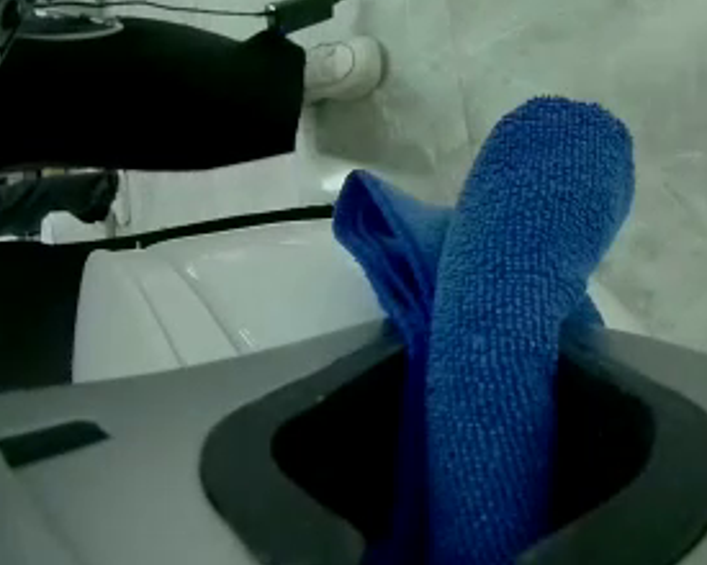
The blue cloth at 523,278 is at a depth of 75 mm.
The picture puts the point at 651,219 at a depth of 340 mm.
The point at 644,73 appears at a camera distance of 297 mm.
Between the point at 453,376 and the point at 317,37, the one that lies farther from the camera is the point at 317,37.
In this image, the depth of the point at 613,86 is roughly 327 mm.
